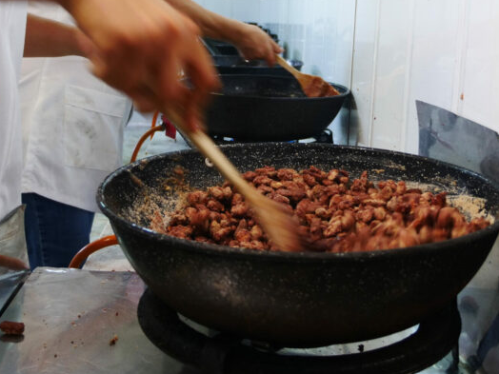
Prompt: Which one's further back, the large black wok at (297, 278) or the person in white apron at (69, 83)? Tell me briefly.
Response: The person in white apron, by depth.

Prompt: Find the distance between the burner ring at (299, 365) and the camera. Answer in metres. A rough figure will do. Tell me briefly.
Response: Roughly 0.62 m from the viewpoint.

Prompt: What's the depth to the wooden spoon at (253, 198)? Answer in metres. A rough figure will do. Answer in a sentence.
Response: I'd say 0.70 m.

